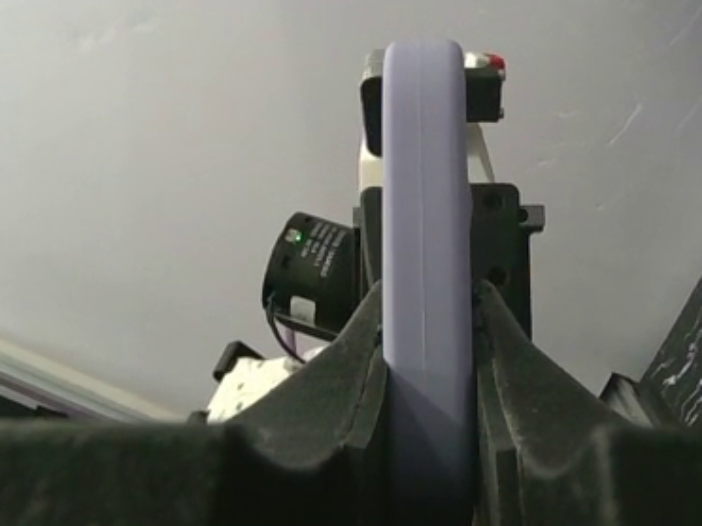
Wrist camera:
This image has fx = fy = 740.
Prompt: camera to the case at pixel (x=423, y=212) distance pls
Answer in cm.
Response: Around 10.3 centimetres

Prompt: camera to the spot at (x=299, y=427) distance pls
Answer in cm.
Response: Around 8.2 centimetres

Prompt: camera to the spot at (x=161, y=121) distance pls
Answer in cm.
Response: Around 84.0 centimetres

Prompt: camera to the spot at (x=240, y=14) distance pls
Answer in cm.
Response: Around 80.0 centimetres

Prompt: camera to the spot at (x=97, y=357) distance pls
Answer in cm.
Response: Around 92.2 centimetres

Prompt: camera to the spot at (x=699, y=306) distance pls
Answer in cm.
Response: Around 75.4 centimetres

